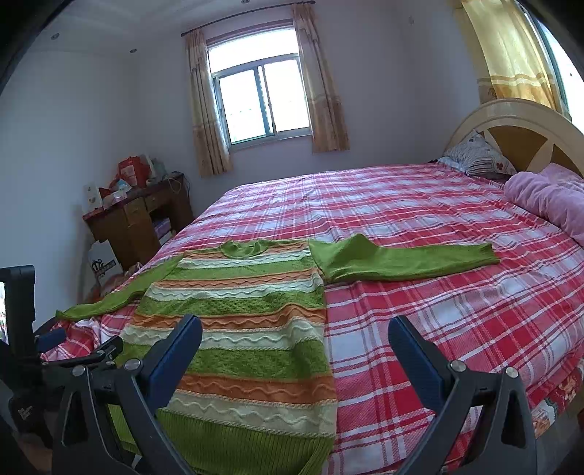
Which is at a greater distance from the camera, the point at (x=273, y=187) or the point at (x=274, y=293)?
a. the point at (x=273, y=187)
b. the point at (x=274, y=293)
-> a.
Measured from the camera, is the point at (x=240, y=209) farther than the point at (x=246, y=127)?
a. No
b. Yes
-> a.
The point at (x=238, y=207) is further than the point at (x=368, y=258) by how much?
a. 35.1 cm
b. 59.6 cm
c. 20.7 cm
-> b.
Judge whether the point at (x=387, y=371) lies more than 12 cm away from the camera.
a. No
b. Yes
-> b.
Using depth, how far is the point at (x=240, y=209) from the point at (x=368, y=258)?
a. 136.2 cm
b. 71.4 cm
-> b.
